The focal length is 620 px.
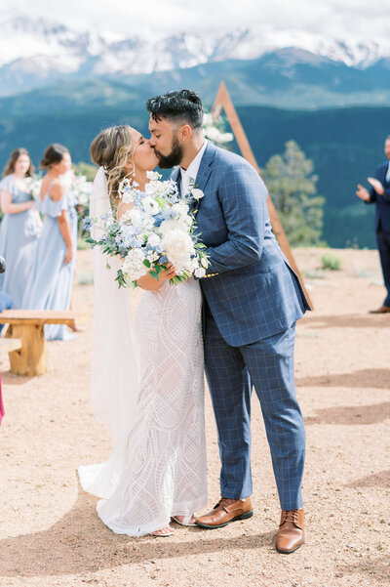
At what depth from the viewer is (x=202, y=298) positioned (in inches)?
121

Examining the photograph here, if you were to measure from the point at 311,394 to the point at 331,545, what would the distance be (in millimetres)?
2606

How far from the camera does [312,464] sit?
3984mm

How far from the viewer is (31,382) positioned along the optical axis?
5.96m

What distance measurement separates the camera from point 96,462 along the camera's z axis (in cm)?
411

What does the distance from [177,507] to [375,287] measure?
9051 mm

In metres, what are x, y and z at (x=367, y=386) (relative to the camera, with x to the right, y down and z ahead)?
(1.60, 0.86, 5.77)

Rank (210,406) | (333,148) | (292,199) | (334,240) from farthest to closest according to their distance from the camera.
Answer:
(333,148) > (334,240) > (292,199) > (210,406)

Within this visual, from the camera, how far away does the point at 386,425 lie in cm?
470

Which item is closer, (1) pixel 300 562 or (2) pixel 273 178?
(1) pixel 300 562

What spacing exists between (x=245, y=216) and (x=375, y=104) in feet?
256

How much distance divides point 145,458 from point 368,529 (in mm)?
1181

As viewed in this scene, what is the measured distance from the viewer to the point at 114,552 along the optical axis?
296 centimetres

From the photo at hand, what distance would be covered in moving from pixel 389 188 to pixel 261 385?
22.2 ft

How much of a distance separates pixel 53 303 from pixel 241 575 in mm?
5188

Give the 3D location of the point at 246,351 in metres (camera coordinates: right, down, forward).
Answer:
(0.24, 0.27, 2.93)

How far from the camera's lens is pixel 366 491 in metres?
3.57

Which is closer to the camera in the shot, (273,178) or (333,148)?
(273,178)

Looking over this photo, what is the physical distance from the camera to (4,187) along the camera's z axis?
755 cm

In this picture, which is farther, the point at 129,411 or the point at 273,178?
the point at 273,178

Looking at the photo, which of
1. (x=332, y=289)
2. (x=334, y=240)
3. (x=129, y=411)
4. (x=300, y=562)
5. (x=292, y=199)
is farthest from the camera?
(x=334, y=240)

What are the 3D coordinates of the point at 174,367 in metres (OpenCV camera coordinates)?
(-0.10, 0.37, 3.06)

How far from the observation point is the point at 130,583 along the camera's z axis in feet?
8.81
